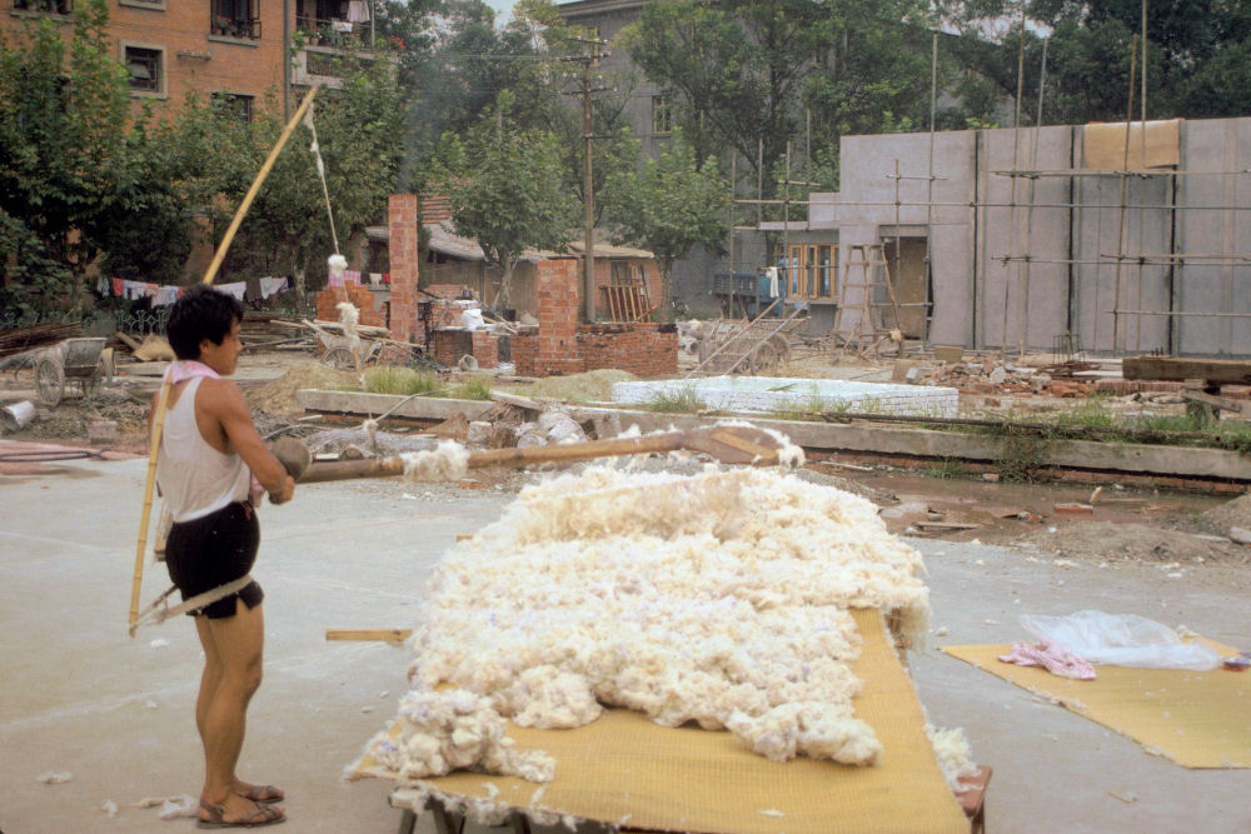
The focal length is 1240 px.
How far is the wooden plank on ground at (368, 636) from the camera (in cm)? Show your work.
Opposite edges: (325, 636), (410, 636)
Physical size: about 27.9 cm
Apparent size = 410 - 325 = 85 px
Depth = focal length * physical size / apparent size = 1240 * 27.9 / 85 = 407.0 cm
